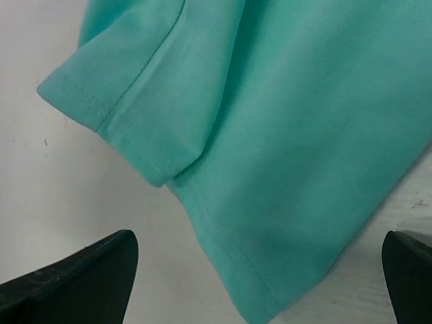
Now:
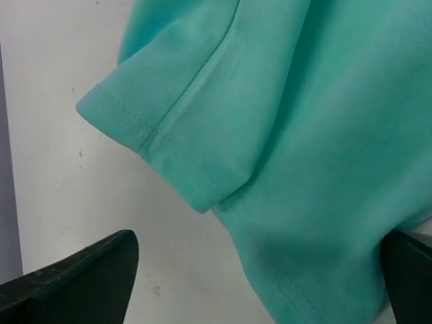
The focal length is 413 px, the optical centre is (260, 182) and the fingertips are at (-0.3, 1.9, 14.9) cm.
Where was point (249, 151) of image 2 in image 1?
[200, 128]
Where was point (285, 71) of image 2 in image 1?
[229, 52]
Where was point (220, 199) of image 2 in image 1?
[174, 174]
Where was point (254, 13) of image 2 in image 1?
out of view
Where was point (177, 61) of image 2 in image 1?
[133, 45]
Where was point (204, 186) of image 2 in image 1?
[158, 162]
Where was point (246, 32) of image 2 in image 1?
[194, 18]
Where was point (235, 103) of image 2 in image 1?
[186, 84]
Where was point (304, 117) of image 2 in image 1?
[244, 96]
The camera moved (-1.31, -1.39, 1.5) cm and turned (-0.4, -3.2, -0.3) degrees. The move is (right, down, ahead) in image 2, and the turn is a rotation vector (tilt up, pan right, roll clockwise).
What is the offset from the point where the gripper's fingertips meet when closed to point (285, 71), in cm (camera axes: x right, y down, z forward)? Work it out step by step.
In image 1: (229, 52)
Lens distortion: small
With the camera's turn undone = (229, 52) rotated by (0.4, 3.2, 0.3) degrees = (253, 49)
Disparity in x = 253 - 285 = -32 px
Pixels from centre = 253 - 260 = -7 px
Depth = (focal length · move right - pixels from centre · move ahead) / disparity = (413 · (-1.31) - (-7) · 1.5) / (-32) = (-541.03 - (-10.5)) / (-32) = -530.53 / (-32) = 16.6 cm
Right of the camera = (x - centre x) · depth / focal length = (285 - 260) · 16.6 / 413 = 1.0 cm
Down from the camera = (y - centre y) · depth / focal length = (71 - 182) · 16.6 / 413 = -4.5 cm
From the fingertips = (right, down, depth) - fingertips = (1.0, -4.5, 16.6) - (-0.3, 1.9, 14.9) = (1.3, -6.4, 1.7) cm
Between the fingers? no
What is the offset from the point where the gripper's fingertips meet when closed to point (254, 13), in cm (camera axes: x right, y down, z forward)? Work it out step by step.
In image 1: out of view, so can't triangulate
Depth by eye ≈ 16.0 cm
Right of the camera = (x - centre x) · depth / focal length = (254 - 260) · 16.0 / 413 = -0.2 cm
Down from the camera = (y - centre y) · depth / focal length = (13 - 182) · 16.0 / 413 = -6.5 cm
From the fingertips = (right, down, depth) - fingertips = (-0.2, -6.5, 16.0) - (-0.3, 1.9, 14.9) = (0.1, -8.4, 1.1) cm
Between the fingers? no
